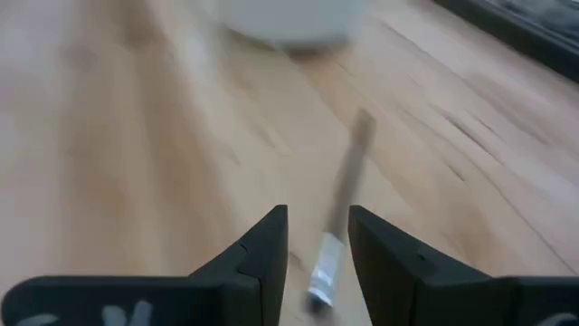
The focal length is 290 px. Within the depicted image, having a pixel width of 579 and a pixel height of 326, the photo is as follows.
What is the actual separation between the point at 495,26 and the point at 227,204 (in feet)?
1.092

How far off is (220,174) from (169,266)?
0.059m

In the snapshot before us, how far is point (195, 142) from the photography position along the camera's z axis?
0.192 meters

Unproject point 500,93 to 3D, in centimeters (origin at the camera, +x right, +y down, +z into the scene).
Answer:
(17.8, -5.9, 24.4)

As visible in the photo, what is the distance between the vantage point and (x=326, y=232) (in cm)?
15.4

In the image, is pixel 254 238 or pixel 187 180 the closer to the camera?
pixel 254 238

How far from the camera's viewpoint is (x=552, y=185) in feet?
0.595

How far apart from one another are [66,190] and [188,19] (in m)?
0.228

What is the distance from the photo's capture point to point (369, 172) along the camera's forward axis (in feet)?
0.596

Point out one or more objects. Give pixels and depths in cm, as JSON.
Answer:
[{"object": "silvery ferrule", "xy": [327, 263], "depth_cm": 14.3}]

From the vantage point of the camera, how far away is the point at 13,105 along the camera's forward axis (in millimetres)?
210

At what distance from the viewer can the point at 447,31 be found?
0.319 meters

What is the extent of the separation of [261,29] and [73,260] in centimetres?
19.9

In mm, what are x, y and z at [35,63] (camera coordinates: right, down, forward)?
(-218, -85, 247)

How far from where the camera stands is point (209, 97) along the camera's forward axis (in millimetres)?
225

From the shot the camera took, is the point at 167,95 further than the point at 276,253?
Yes

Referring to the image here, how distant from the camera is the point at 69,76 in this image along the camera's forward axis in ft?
0.776

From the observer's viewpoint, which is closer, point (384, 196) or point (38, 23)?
point (384, 196)
